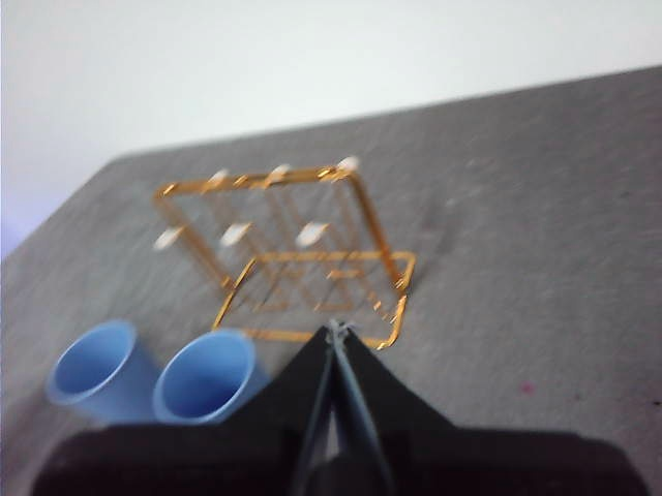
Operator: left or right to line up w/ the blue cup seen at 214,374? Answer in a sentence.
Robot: The blue cup seen at 214,374 is positioned to the gripper's left.
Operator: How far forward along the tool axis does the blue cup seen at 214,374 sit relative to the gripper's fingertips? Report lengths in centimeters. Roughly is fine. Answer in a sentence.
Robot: The approach-axis offset between the TCP and the blue cup seen at 214,374 is 23 cm.
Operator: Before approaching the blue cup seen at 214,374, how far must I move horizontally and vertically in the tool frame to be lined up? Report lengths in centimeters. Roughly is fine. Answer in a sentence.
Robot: The gripper should go 11 cm to the left and 18 cm down.
